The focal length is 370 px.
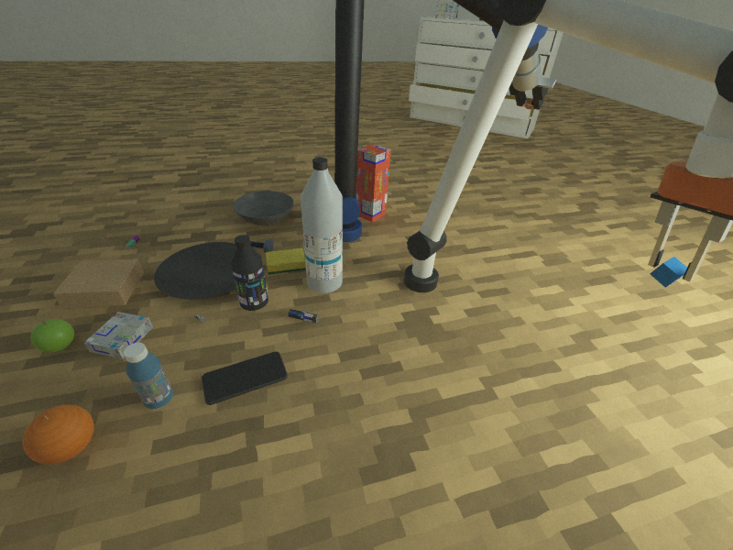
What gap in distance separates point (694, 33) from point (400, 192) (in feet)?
3.204

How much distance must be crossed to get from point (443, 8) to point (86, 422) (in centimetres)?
218.2

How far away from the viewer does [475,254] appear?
1053mm

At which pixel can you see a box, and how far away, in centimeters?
(372,181), 109.6 centimeters

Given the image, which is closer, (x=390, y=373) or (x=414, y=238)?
(x=390, y=373)

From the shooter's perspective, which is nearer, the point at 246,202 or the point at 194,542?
the point at 194,542

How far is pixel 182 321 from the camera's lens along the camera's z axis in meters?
0.799

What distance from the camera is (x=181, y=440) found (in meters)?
0.591

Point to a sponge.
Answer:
(285, 260)

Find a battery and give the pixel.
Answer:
(303, 315)

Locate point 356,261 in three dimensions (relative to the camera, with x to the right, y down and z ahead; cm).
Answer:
(-2.6, -3.6, 100.1)

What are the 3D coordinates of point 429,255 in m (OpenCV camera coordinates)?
(0.141, -0.044, 0.830)

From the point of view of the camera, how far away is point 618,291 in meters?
0.945

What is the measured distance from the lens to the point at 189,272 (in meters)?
0.927

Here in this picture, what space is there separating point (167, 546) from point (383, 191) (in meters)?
0.963

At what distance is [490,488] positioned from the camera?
1.811ft

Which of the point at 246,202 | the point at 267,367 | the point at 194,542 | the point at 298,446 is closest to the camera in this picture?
the point at 194,542

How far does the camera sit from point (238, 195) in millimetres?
1288

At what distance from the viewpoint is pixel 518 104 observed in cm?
95.6

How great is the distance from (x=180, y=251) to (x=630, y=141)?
2.262m
